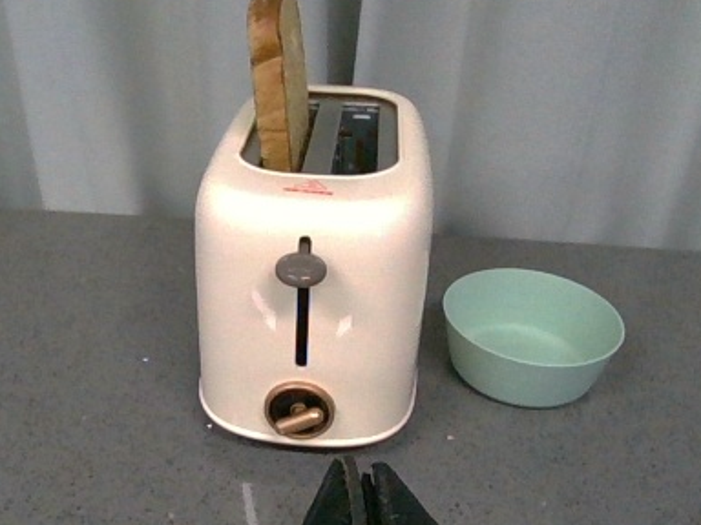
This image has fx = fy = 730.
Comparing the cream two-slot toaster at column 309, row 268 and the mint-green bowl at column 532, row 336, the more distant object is the mint-green bowl.
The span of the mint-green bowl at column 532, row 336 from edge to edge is 11.5 centimeters.
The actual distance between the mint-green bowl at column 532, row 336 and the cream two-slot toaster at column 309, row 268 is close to 27.1 centimeters.
